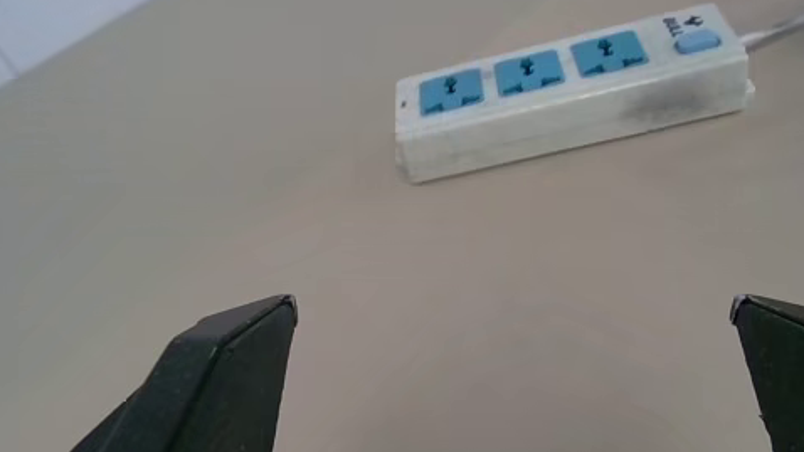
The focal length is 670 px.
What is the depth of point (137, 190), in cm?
41.5
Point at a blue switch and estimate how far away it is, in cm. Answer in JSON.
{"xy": [693, 41], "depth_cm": 31.5}
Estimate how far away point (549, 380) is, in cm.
25.0
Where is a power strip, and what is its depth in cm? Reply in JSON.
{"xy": [671, 69], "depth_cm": 31.2}
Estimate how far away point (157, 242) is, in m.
0.373
